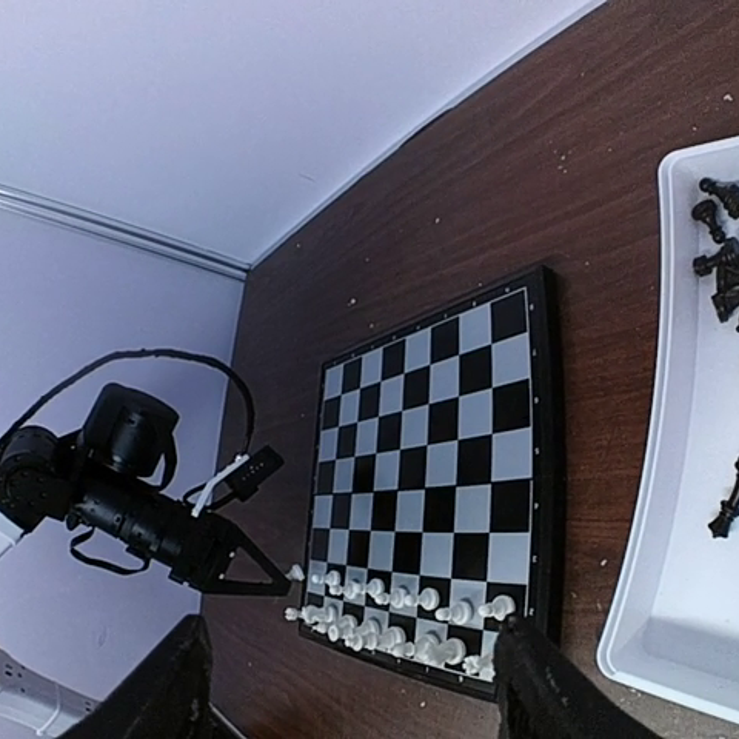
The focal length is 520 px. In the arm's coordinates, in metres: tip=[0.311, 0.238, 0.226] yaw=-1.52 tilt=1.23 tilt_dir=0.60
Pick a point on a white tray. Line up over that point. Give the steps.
White tray: at (718, 622)
Going straight down, the gripper lands at: (716, 592)
Gap right in the picture ≈ -0.002 m
Gap up in the picture ≈ -0.015 m
Picture right, in the arm's axes = (cos(yaw), sin(yaw)) = (cos(-1.52), sin(-1.52)) = (0.051, -0.999)
Picture up, in the arm's axes = (-sin(yaw), cos(yaw)) = (0.999, 0.051)
Move = gap right · picture right + gap up · picture up = -0.002 · (0.051, -0.999) + (-0.015) · (0.999, 0.051) = (-0.015, 0.001) m
Goal = tip + move = (0.311, 0.238) + (-0.015, 0.001) = (0.296, 0.239) m
Length of the move = √((-0.015)² + 0.001²) = 0.015 m
Lined up before moving (within 0.02 m)? 0.015 < 0.02, so yes
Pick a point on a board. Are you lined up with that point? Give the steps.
Board: at (438, 470)
Going straight down, the gripper lands at: (716, 592)
Gap right in the picture ≈ -0.172 m
Gap up in the picture ≈ 0.118 m
Picture right, in the arm's axes = (cos(yaw), sin(yaw)) = (cos(-1.52), sin(-1.52)) = (0.051, -0.999)
Picture up, in the arm's axes = (-sin(yaw), cos(yaw)) = (0.999, 0.051)
Move = gap right · picture right + gap up · picture up = -0.172 · (0.051, -0.999) + 0.118 · (0.999, 0.051) = (0.109, 0.178) m
Goal = tip + move = (0.311, 0.238) + (0.109, 0.178) = (0.420, 0.416) m
Length of the move = √(0.109² + 0.178²) = 0.209 m
Lined up (within 0.02 m)? 0.209 ≥ 0.02, so no
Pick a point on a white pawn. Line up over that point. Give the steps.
White pawn: at (499, 608)
Going straight down, the gripper lands at: (716, 592)
Gap right in the picture ≈ -0.125 m
Gap up in the picture ≈ 0.014 m, ignoring height (the point only appears below the landing spot because of the viewpoint)
Picture right, in the arm's axes = (cos(yaw), sin(yaw)) = (cos(-1.52), sin(-1.52)) = (0.051, -0.999)
Picture up, in the arm's axes = (-sin(yaw), cos(yaw)) = (0.999, 0.051)
Move = gap right · picture right + gap up · picture up = -0.125 · (0.051, -0.999) + 0.014 · (0.999, 0.051) = (0.008, 0.126) m
Goal = tip + move = (0.311, 0.238) + (0.008, 0.126) = (0.319, 0.364) m
Length of the move = √(0.008² + 0.126²) = 0.126 m
Lined up before moving (within 0.02 m)? 0.126 ≥ 0.02, so no
